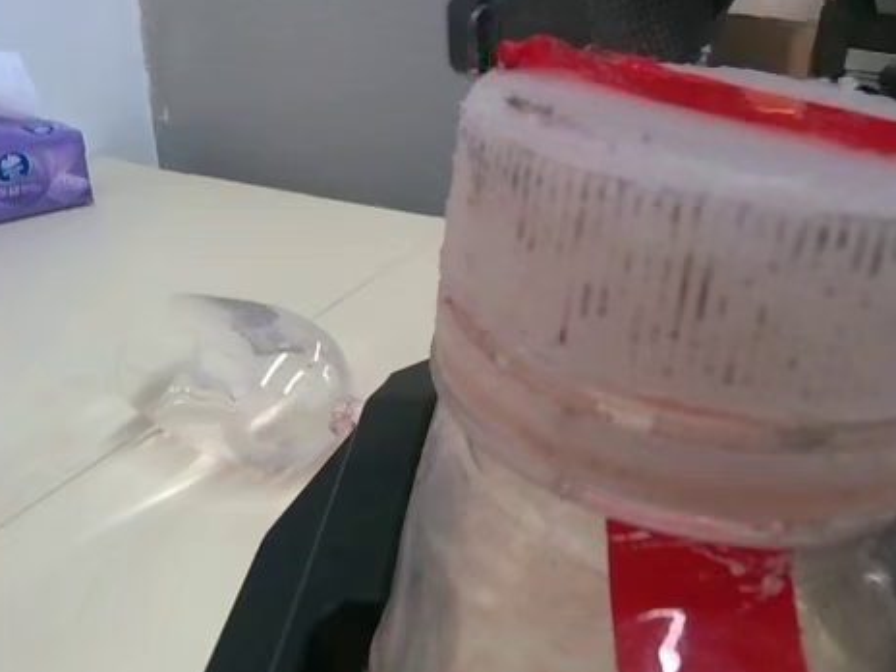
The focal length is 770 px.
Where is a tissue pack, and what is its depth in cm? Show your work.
Pixel: (8, 168)
Opposite edges: (17, 118), (17, 217)
Size in pixels = 217 − 118 = 99 px
Real size ≈ 7.2 cm
Distance from the camera = focal length × real size ÷ size in pixels = 770 × 7.2 ÷ 99 = 56.0 cm
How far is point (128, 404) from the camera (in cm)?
35.1
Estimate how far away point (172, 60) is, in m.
0.75
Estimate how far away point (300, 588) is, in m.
0.06
